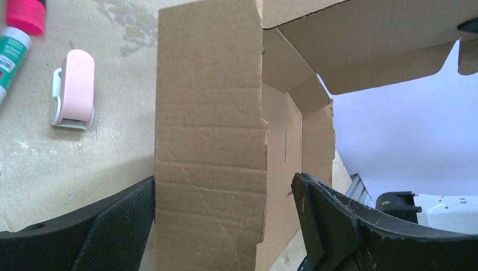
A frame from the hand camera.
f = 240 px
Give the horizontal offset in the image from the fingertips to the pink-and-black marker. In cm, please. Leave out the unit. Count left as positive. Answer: 19.0
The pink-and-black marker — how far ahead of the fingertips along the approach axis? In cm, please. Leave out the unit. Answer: 15.0
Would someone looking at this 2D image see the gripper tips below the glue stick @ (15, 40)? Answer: yes
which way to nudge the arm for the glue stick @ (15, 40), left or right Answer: left
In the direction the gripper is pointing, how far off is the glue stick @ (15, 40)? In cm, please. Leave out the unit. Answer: 11.2
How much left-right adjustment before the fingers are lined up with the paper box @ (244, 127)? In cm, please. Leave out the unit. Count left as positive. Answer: -0.9
